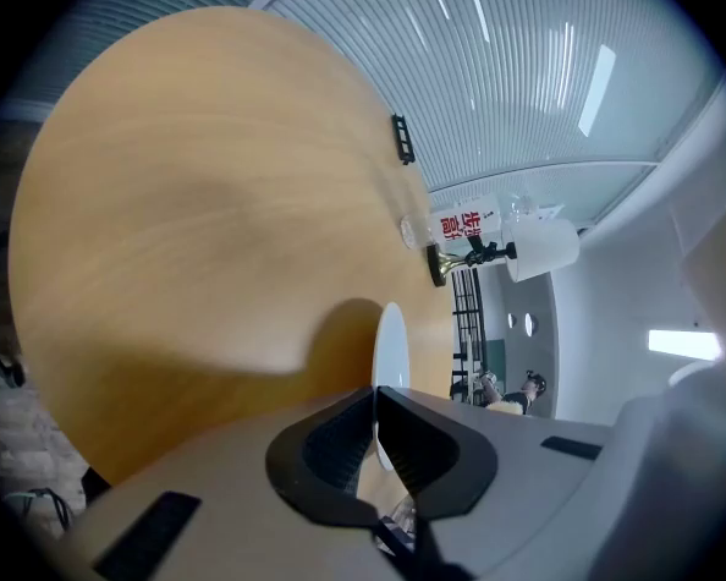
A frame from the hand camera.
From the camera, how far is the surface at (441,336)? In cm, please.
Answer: 48.3 cm.
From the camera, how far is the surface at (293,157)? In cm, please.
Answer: 12.4 cm.
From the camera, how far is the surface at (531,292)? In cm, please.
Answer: 292.7 cm.
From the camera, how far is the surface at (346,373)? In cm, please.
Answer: 14.0 cm.
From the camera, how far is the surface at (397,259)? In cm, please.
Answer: 27.3 cm.
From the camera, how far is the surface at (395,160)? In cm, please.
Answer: 36.8 cm.
